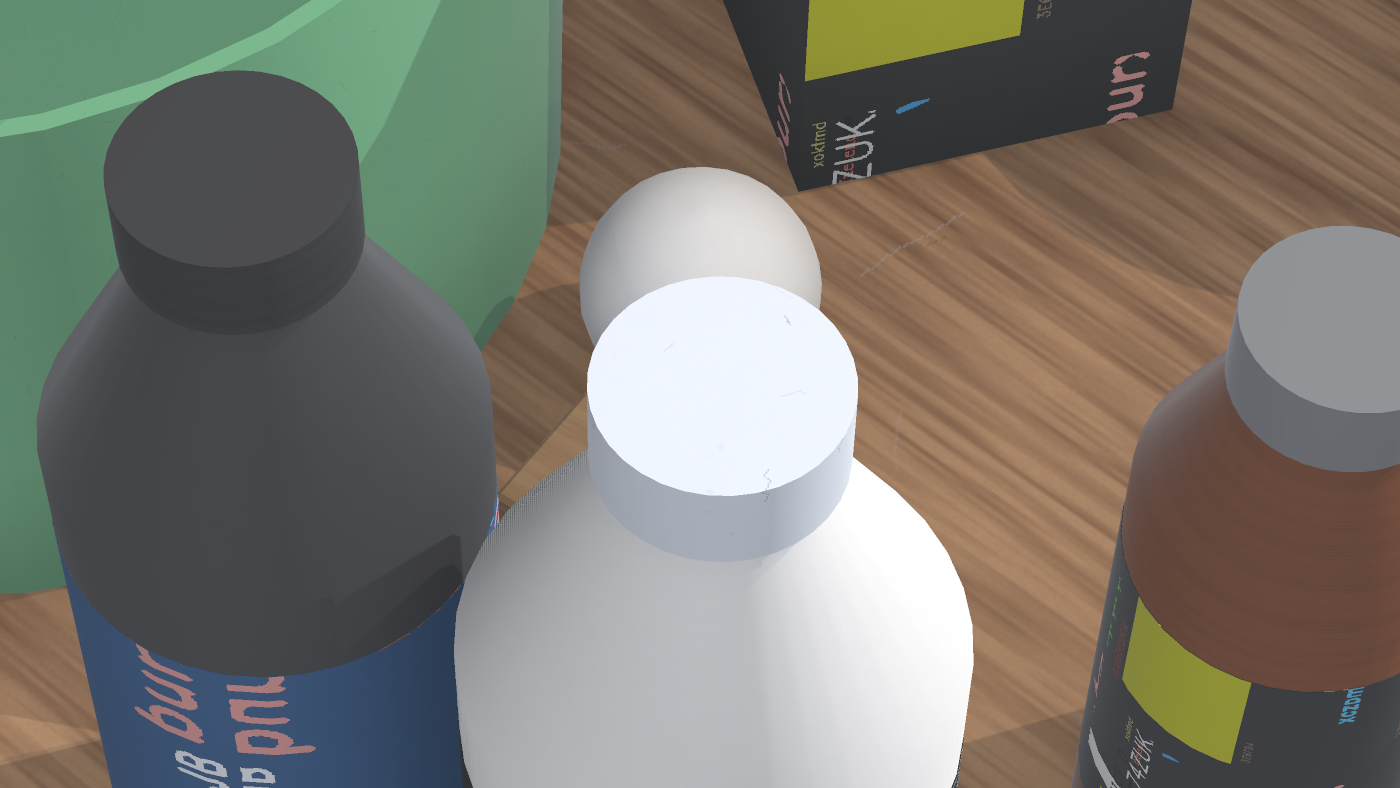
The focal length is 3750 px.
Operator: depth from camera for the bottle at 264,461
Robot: 17.9 in
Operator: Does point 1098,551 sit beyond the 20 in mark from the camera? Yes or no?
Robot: yes
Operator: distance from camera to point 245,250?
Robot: 17.1 in
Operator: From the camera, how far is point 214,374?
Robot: 17.7 in
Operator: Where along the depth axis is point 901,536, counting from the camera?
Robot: 17.5 in
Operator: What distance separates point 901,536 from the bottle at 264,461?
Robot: 3.1 in
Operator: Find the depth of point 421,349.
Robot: 18.4 in
